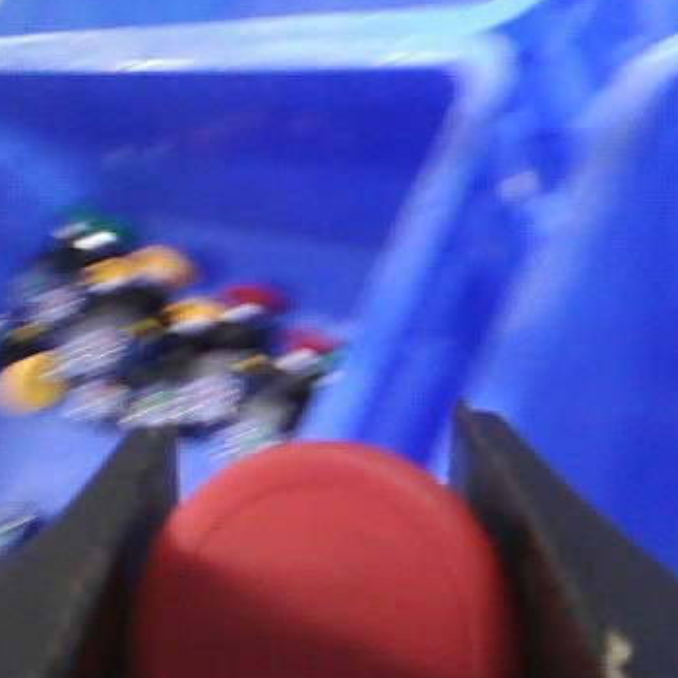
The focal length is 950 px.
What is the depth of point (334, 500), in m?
0.094
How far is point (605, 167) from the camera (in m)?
0.275
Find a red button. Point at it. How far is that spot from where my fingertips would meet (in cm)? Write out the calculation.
Where the fingertips would meet: pixel (315, 489), depth ≈ 11.7 cm
Red button: pixel (326, 582), depth ≈ 9.0 cm
Ahead = object depth − fingertip depth = 9.0 − 11.7 = -2.7 cm
Right of the fingertips ≈ 0.1 cm
Down from the fingertips ≈ 0.1 cm
Total distance = √(ahead² + right² + down²) = √((-2.7)² + 0.1² + 0.1²) = 2.7 cm
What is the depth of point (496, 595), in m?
0.089
